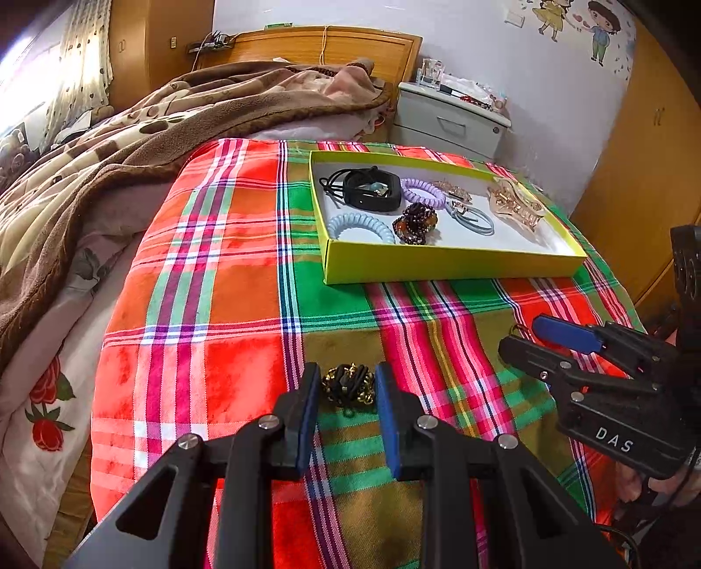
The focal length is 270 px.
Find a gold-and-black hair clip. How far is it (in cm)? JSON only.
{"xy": [348, 385], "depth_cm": 12.2}
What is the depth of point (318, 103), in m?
0.509
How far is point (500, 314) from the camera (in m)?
0.170
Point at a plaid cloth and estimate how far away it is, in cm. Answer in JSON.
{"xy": [228, 298], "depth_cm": 14.8}
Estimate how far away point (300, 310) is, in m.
0.151
